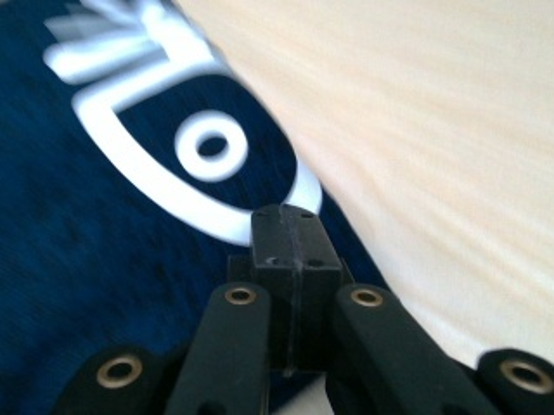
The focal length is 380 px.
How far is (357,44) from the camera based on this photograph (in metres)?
0.22

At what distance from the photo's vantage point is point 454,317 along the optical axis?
0.14m

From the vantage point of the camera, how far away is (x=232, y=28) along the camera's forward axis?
0.22 m

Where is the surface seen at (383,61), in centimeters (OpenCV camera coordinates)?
(5.7, -7.9, 20.9)

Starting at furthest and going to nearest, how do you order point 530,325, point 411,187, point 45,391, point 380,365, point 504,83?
point 504,83
point 411,187
point 530,325
point 45,391
point 380,365

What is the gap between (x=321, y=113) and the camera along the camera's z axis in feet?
0.62

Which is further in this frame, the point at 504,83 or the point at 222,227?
the point at 504,83

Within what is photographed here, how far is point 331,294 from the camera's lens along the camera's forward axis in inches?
3.06

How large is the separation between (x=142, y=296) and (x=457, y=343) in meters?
0.11

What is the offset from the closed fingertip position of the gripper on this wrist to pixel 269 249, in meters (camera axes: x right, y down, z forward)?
(-0.001, 0.003, -0.029)

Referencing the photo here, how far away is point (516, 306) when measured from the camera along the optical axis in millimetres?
143

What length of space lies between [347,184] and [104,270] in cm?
10.6

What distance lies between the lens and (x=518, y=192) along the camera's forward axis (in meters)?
0.17

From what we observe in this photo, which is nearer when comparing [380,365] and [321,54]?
[380,365]

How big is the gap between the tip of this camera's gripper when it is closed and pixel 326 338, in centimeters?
4.1

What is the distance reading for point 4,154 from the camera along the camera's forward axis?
16.7 cm

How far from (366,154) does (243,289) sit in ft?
0.40

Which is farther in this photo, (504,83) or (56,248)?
(504,83)

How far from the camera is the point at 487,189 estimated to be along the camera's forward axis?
16.9cm

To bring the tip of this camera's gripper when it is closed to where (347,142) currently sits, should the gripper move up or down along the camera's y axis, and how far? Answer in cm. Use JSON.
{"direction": "up", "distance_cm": 3.7}

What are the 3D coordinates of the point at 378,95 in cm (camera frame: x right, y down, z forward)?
(5.1, -5.7, 19.5)

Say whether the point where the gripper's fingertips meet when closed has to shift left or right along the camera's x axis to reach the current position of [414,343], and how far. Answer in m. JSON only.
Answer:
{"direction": "right", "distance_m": 0.022}

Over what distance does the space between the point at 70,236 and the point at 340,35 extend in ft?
0.59

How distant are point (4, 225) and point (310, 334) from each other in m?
0.14

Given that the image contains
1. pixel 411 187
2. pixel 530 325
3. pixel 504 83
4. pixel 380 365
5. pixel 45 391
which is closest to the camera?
pixel 380 365

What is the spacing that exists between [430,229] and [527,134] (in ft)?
0.25

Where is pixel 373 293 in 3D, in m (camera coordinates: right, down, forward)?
(0.018, 0.016, 0.073)
